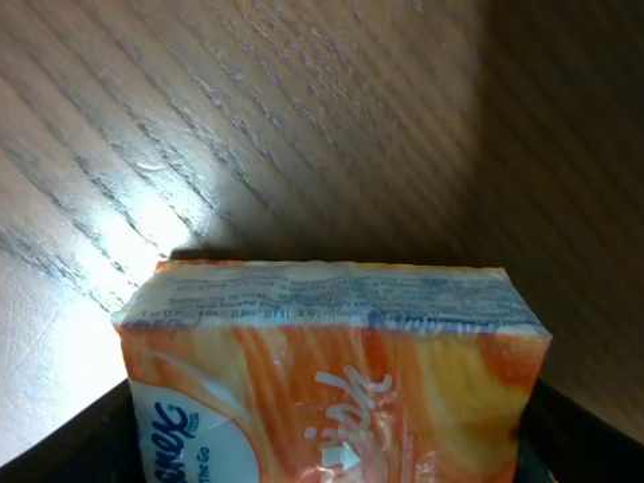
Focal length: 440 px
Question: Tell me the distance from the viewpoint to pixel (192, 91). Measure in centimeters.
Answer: Around 9 cm

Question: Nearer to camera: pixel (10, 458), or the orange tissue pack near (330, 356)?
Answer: The orange tissue pack near (330, 356)

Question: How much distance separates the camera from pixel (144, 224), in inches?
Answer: Around 4 in

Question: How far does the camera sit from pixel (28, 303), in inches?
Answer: Around 4 in

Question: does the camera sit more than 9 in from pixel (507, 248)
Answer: No

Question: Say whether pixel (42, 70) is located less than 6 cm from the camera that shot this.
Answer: No

